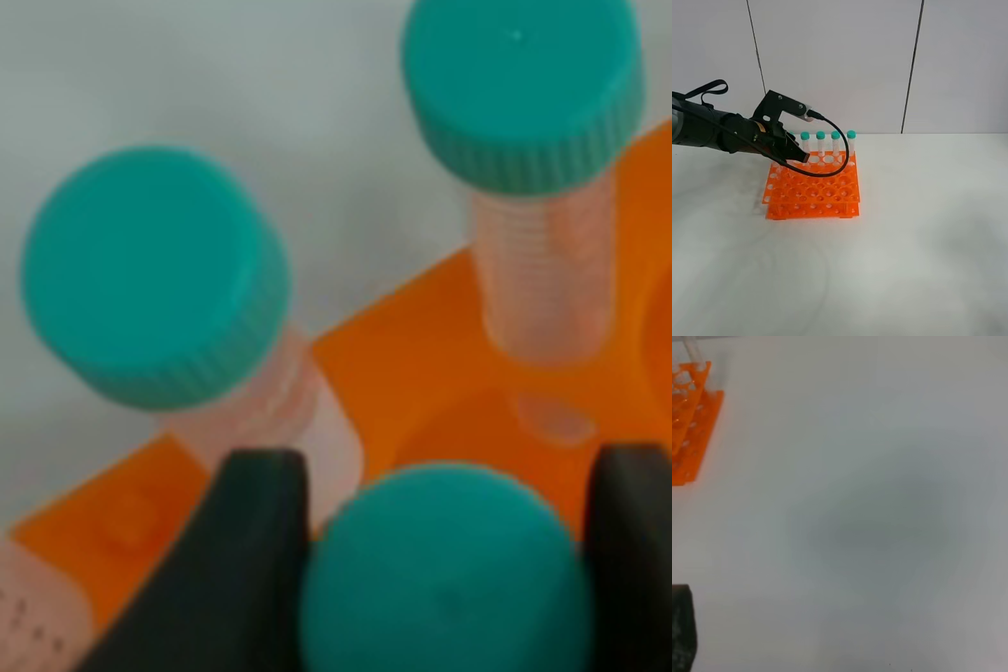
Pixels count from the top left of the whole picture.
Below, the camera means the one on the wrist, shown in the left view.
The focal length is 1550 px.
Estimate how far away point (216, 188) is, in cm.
12.1
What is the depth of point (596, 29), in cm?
13.0
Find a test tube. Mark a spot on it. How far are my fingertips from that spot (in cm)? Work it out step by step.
Where the fingertips would meet: pixel (452, 559), depth ~ 12.4 cm
Test tube: pixel (450, 637), depth ~ 10.6 cm
Forward = object depth - fingertip depth = 10.6 - 12.4 = -1.8 cm
Right of the fingertips ~ -0.1 cm
Down from the fingertips ~ 0.1 cm
Straight-line distance = sqrt(forward**2 + right**2 + down**2) = sqrt((-1.8)**2 + (-0.1)**2 + 0.1**2) = 1.8 cm
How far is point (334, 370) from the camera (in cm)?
18.2
